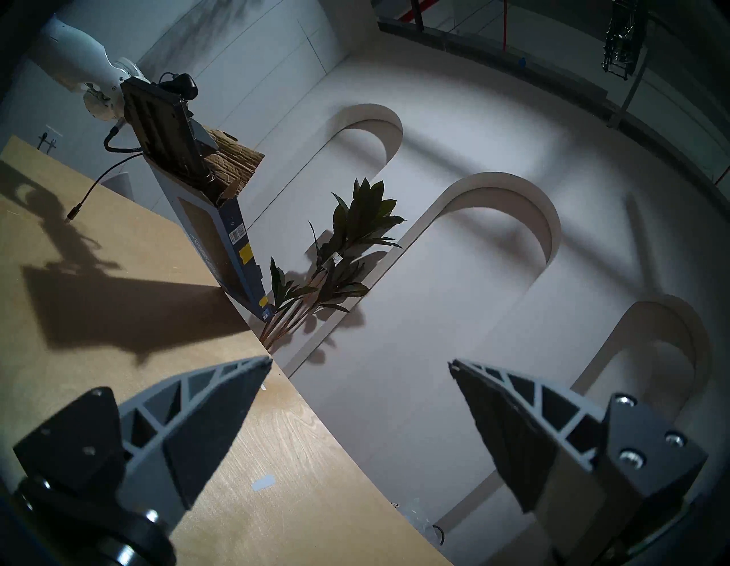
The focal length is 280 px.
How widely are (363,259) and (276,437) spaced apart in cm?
148.0

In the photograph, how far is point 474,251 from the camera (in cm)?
184.9

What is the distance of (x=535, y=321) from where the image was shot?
1.449 meters

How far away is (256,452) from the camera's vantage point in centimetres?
37.3

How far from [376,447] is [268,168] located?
92.46 inches

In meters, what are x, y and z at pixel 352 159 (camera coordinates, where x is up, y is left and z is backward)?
(1.071, 0.077, -2.360)

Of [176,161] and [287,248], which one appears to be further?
[287,248]

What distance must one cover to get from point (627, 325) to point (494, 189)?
48.62 inches

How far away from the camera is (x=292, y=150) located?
233.5cm

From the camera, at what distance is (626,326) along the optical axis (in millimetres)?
1428

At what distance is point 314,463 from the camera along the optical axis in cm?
44.2

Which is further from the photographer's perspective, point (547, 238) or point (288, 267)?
point (288, 267)

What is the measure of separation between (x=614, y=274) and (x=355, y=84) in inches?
98.00

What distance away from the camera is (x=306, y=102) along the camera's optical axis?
2450mm

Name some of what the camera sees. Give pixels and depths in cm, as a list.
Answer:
- plant (348, 244): 175.9 cm

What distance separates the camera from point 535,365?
1.394 metres

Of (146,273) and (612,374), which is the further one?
(612,374)

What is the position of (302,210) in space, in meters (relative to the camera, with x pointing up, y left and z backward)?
(0.629, 0.501, -2.380)
